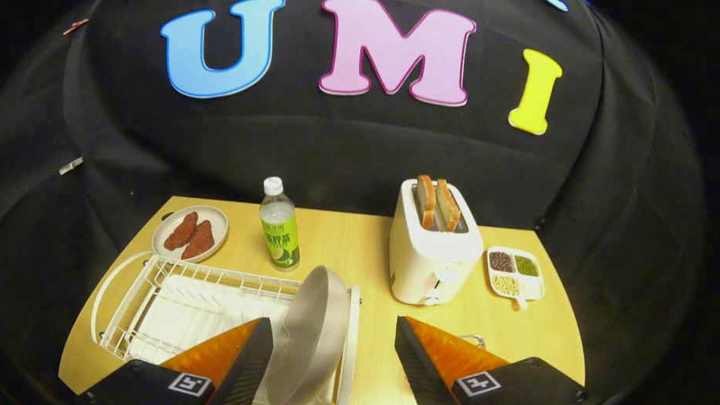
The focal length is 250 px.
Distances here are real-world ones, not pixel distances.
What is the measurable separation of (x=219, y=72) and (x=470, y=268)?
2.202ft

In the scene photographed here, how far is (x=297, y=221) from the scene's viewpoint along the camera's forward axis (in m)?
0.585

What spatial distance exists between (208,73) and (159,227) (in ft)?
1.421

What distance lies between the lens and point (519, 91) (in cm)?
51.0

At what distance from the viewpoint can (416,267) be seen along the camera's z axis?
35.4 cm

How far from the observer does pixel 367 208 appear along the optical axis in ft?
2.362

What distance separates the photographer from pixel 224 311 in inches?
13.56

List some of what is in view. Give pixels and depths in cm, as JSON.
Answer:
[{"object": "white dish rack", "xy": [146, 307], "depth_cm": 30.7}]

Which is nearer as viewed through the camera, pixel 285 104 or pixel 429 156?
pixel 285 104

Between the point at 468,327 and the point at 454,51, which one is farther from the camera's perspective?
the point at 454,51

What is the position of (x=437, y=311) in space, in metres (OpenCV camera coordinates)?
(0.144, 0.220, 0.403)

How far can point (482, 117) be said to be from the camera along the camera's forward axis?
0.563 meters

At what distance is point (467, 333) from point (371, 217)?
0.376 m

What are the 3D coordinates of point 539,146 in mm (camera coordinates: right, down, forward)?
(549, -206, 619)

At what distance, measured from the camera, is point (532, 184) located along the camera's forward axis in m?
0.708

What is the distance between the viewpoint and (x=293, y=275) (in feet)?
1.474

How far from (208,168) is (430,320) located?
2.236 feet

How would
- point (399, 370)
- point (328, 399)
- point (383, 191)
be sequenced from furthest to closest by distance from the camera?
1. point (383, 191)
2. point (399, 370)
3. point (328, 399)
